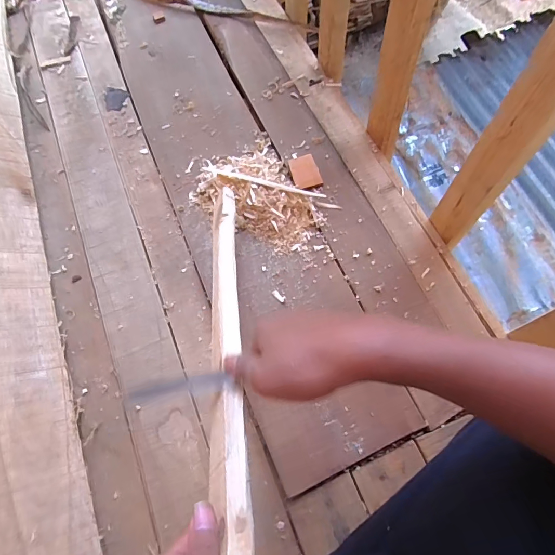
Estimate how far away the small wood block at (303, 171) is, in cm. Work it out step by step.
Opposite edges: (299, 156), (310, 189)
Actual size ≈ 5.7 cm
Size in the image = √((310 - 299)² + (189 - 156)²) = 35 px
Focal length ≈ 380 px
Distance = focal length × actual size / size in the image = 380 × 5.7 / 35 = 61.9 cm
